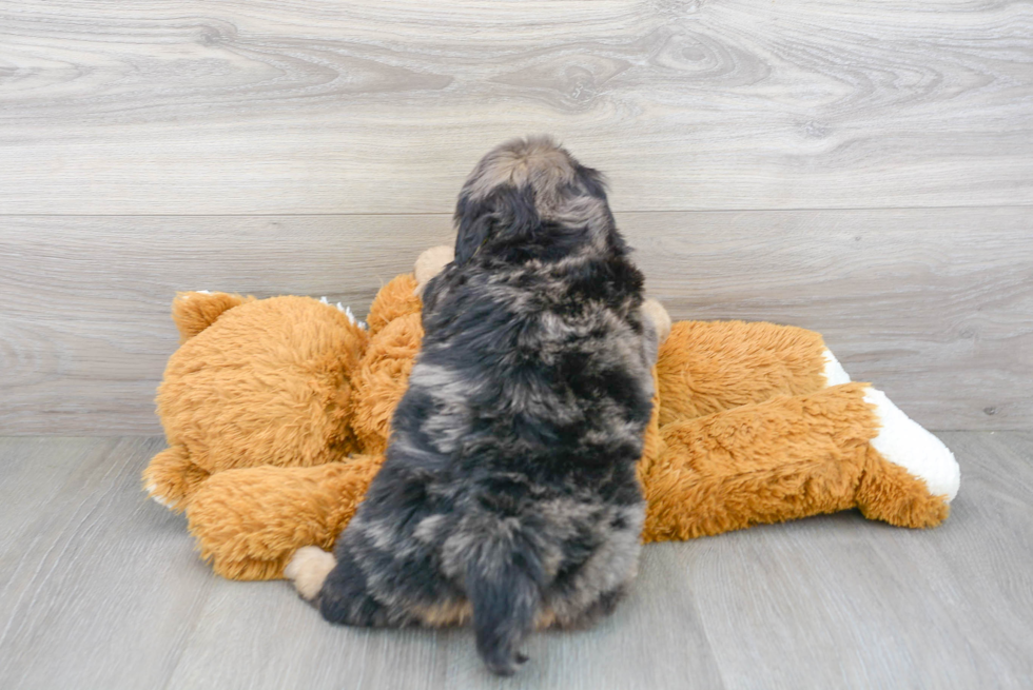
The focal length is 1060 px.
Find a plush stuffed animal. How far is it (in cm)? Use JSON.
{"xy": [346, 380], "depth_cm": 76.1}
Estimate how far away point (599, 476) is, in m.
0.63
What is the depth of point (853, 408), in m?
0.74
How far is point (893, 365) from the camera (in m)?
0.88
